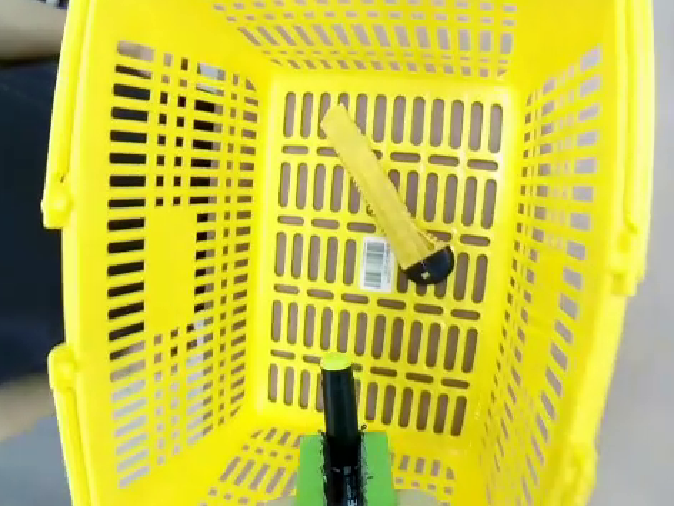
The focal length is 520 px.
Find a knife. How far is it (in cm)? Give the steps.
Position in the image: (386, 199)
Edges: (323, 123), (440, 280)
Size in the image = √((440 − 323)² + (280 − 123)²) = 196 px
Actual size ≈ 14.0 cm
Distance = focal length × actual size ÷ size in the image = 520 × 14.0 ÷ 196 = 37.1 cm
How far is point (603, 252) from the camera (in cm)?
16.9
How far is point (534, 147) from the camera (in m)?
0.285
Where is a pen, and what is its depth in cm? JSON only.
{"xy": [339, 410], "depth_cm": 13.9}
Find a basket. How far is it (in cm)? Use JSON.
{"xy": [633, 177], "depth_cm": 15.2}
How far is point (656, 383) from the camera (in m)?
0.332
